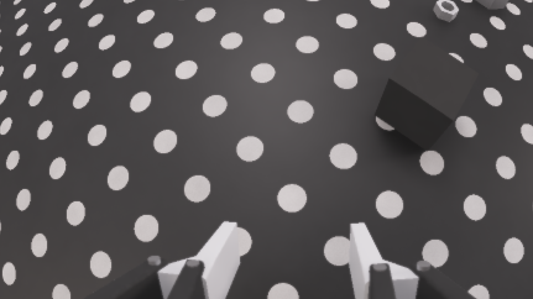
Prompt: What's the distance from the claw tips to the nut near column 443, row 12? (in mm) Leave out the unit.
Response: 233

Prompt: Along the line the hand is pointing, how far ahead of the fingertips does the spot at column 249, row 0 lie? (in mm) Leave out the unit.
Response: 146

Prompt: Sideways and up-down adjustment to point the claw at the spot at column 249, row 0? (in mm)
Response: left by 48, up by 150

